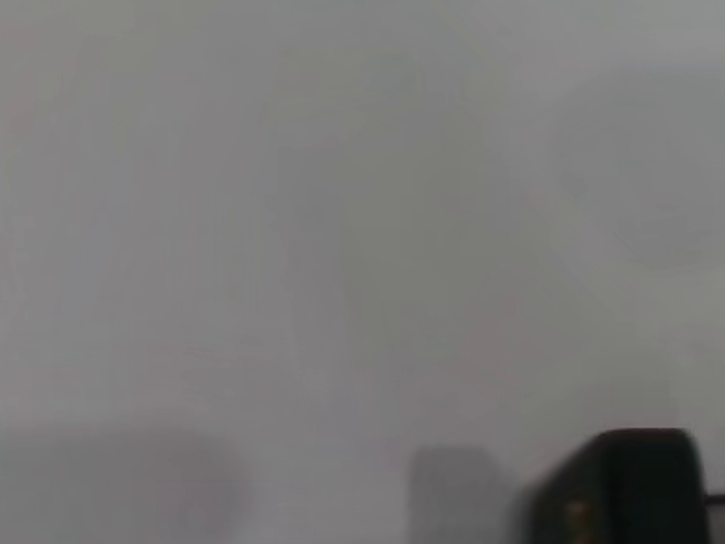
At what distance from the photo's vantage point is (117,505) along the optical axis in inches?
10.39

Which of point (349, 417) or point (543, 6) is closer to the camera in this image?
point (349, 417)

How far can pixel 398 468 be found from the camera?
0.270m

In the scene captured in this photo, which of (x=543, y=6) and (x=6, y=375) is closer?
(x=6, y=375)

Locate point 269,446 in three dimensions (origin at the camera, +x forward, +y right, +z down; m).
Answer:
(0.272, -0.022, 0.041)

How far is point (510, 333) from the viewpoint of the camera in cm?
28.8

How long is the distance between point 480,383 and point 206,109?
10.3 cm

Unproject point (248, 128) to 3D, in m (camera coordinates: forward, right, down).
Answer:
(0.307, -0.030, -0.038)

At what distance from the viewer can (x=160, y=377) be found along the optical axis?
27.6 cm

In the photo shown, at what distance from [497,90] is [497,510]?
115 mm

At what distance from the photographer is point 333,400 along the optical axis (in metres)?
0.279

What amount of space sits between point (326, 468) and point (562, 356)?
0.065 m

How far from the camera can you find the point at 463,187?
303 millimetres

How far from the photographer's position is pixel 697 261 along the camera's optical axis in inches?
11.69

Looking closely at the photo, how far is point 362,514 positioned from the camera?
0.871 feet

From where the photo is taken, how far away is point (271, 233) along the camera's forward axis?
295 millimetres

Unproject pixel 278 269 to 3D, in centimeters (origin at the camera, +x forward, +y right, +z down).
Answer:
(29.2, -2.1, -0.1)

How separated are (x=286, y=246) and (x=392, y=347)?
0.038m

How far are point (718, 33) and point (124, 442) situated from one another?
19.4 centimetres

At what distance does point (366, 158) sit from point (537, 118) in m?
0.048
